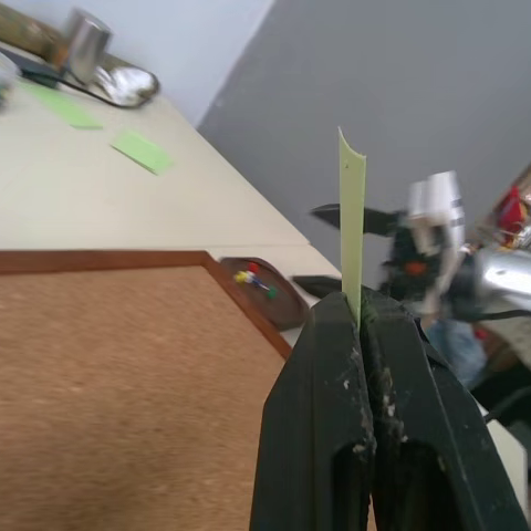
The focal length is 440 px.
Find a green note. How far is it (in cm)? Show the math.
Position in the image: (129, 143)
Opposite edges: (118, 135), (167, 167)
Apparent span = sqrt((167 - 118)^2 + (167 - 135)^2) = 59 px
True span: about 6.9 cm
Depth = focal length * true span / apparent span = 440 * 6.9 / 59 = 51.5 cm
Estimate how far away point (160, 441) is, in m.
0.210
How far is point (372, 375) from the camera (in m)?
0.068
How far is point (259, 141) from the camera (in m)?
0.871
